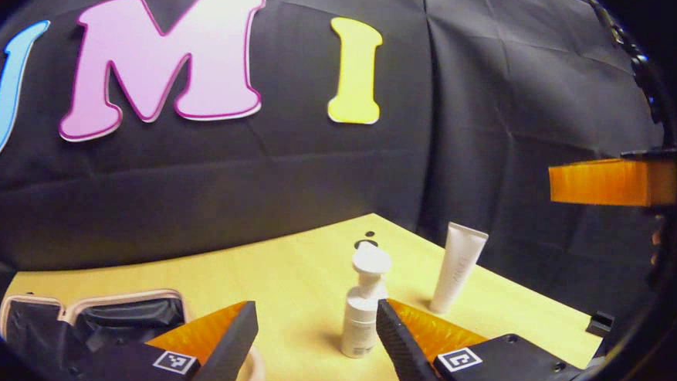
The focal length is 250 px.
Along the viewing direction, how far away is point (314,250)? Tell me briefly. Close to 21 inches.
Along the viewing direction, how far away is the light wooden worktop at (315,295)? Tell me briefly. Close to 16 inches.
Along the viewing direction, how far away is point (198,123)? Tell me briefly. Close to 14 inches.
